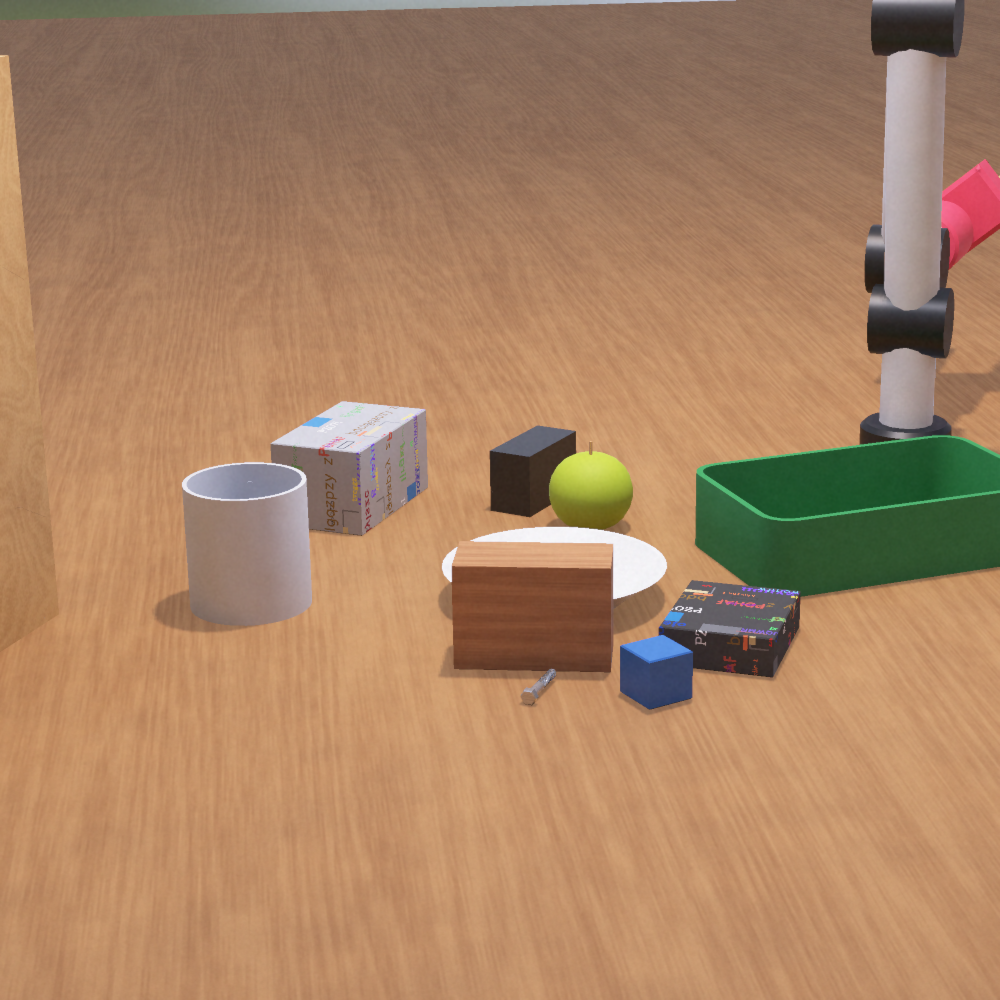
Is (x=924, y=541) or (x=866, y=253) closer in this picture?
(x=924, y=541)

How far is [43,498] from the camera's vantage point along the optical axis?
136.2 centimetres

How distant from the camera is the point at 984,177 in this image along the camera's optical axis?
1786 millimetres

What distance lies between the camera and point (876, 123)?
3505 millimetres

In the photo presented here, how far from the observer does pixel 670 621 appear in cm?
129.4

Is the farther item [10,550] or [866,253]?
[866,253]

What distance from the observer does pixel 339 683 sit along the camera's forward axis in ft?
4.183

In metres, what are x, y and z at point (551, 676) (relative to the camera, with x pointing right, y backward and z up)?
(0.032, -1.265, -0.109)

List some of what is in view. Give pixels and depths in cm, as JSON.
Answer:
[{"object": "bolt", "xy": [537, 688], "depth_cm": 124.6}, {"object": "block", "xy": [527, 469], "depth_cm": 155.9}]

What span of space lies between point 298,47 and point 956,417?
10.772ft

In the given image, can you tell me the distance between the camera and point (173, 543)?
1527mm

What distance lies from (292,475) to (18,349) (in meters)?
0.205

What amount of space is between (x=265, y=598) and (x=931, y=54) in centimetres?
64.6

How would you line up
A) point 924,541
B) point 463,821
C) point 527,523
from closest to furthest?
point 463,821, point 924,541, point 527,523

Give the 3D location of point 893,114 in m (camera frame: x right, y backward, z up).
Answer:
(0.301, -1.563, 0.295)

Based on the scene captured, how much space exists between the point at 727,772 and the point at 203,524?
408mm

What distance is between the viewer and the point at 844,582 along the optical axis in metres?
1.411

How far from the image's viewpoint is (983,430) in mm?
1770
